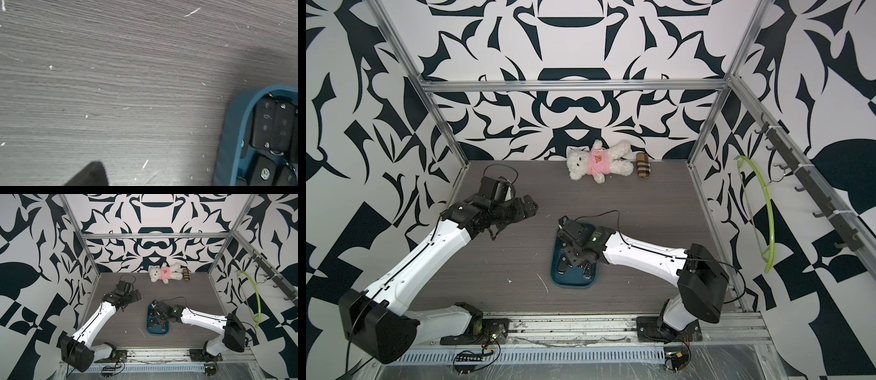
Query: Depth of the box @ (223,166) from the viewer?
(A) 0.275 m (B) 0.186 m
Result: A
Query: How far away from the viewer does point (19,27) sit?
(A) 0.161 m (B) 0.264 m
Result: B
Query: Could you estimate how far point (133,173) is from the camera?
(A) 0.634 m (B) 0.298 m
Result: B
